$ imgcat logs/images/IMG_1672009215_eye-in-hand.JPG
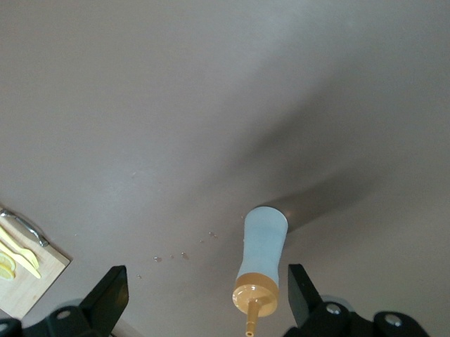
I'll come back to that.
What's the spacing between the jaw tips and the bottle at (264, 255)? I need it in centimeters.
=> 20.5 cm
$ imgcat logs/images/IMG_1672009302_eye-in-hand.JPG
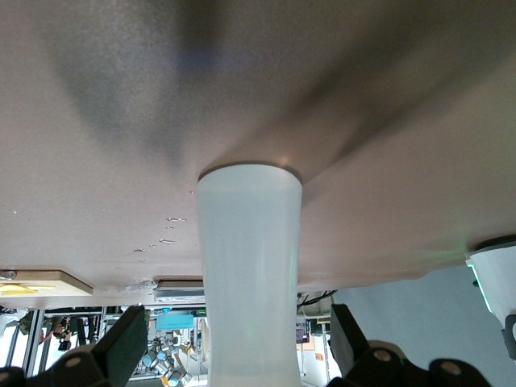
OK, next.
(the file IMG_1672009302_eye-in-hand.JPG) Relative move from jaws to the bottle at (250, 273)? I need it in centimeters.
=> 0.6 cm right, 1.6 cm up and 0.9 cm forward
